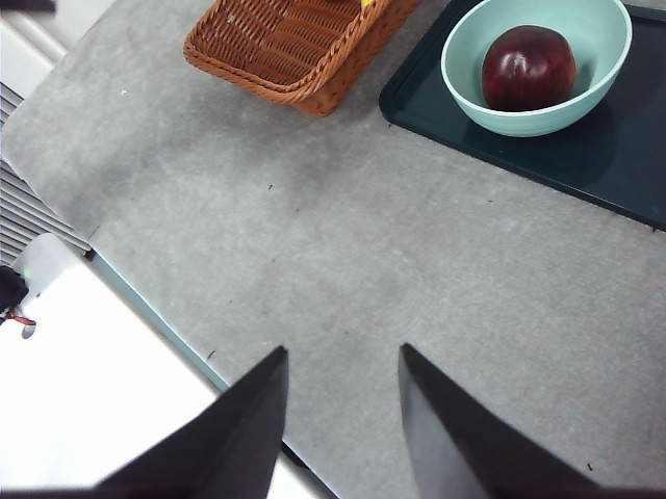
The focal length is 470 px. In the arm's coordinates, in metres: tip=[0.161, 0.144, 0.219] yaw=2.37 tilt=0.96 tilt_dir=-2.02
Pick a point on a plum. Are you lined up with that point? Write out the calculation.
Plum: pixel (528, 68)
Where the gripper would land if lowered vertically: (474, 451)
Error right in the picture ≈ 0.076 m
Error up in the picture ≈ 0.227 m
Picture right, in the arm's axes = (cos(yaw), sin(yaw)) = (cos(2.37), sin(2.37)) = (-0.717, 0.697)
Picture up, in the arm's axes = (-sin(yaw), cos(yaw)) = (-0.697, -0.717)
Move = error right · picture right + error up · picture up = 0.076 · (-0.717, 0.697) + 0.227 · (-0.697, -0.717) = (-0.213, -0.110) m
Goal = tip + move = (0.161, 0.144) + (-0.213, -0.110) = (-0.052, 0.034) m
Length of the move = √((-0.213)² + (-0.110)²) = 0.240 m
Lined up (within 0.02 m)? 0.240 ≥ 0.02, so no
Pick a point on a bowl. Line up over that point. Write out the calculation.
Bowl: pixel (458, 87)
Where the gripper would land if lowered vertically: (474, 451)
Error right in the picture ≈ 0.028 m, after correcting for the viewing angle (in raw pixels, the point is left of the landing spot)
Error up in the picture ≈ 0.241 m
Picture right, in the arm's axes = (cos(yaw), sin(yaw)) = (cos(2.37), sin(2.37)) = (-0.717, 0.697)
Picture up, in the arm's axes = (-sin(yaw), cos(yaw)) = (-0.697, -0.717)
Move = error right · picture right + error up · picture up = 0.028 · (-0.717, 0.697) + 0.241 · (-0.697, -0.717) = (-0.188, -0.153) m
Goal = tip + move = (0.161, 0.144) + (-0.188, -0.153) = (-0.027, -0.009) m
Length of the move = √((-0.188)² + (-0.153)²) = 0.242 m
Lined up before moving (within 0.02 m)? 0.242 ≥ 0.02, so no
